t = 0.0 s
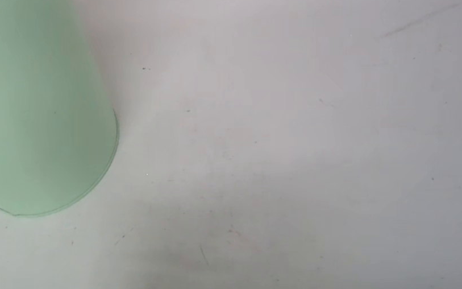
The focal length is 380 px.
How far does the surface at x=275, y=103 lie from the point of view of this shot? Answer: The image puts the surface at x=275, y=103 at a depth of 27.0 cm.
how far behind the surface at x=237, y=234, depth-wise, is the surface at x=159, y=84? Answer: Depth-wise, the surface at x=159, y=84 exceeds the surface at x=237, y=234 by 5.4 cm.
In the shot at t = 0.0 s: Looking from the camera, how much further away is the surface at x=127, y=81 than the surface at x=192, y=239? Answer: The distance from the camera to the surface at x=127, y=81 minus the distance to the surface at x=192, y=239 comes out to 5.9 cm.
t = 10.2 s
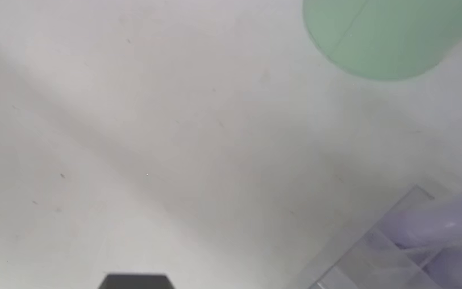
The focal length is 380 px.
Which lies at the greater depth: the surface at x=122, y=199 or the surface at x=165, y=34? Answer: Between the surface at x=122, y=199 and the surface at x=165, y=34, the more distant from the lens is the surface at x=165, y=34.
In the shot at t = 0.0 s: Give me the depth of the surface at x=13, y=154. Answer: The camera is separated from the surface at x=13, y=154 by 16.8 cm.
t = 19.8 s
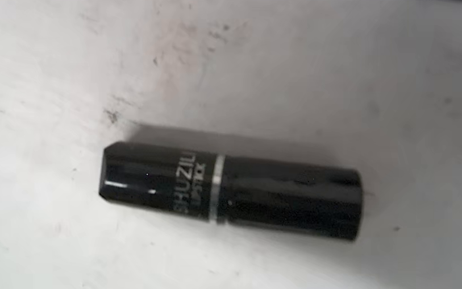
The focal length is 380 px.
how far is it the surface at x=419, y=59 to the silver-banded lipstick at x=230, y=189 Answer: The distance of the surface at x=419, y=59 from the silver-banded lipstick at x=230, y=189 is about 6.0 cm.
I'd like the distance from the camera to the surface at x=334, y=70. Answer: Relative to the camera, the surface at x=334, y=70 sits at a depth of 12.3 cm.
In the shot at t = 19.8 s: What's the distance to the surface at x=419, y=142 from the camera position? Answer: The surface at x=419, y=142 is at a depth of 12.8 cm.
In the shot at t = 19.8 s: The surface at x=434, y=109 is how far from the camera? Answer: The estimated depth of the surface at x=434, y=109 from the camera is 12.5 cm.
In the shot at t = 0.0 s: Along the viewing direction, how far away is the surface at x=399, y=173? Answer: Relative to the camera, the surface at x=399, y=173 sits at a depth of 24.6 cm.
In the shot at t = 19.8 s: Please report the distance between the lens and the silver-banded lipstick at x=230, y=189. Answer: Looking through the camera, the silver-banded lipstick at x=230, y=189 is about 11.5 cm away.
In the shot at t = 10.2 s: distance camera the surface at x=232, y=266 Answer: The surface at x=232, y=266 sits 25.7 cm from the camera.
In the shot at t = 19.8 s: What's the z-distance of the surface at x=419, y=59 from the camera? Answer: The camera depth at the surface at x=419, y=59 is 12.1 cm.
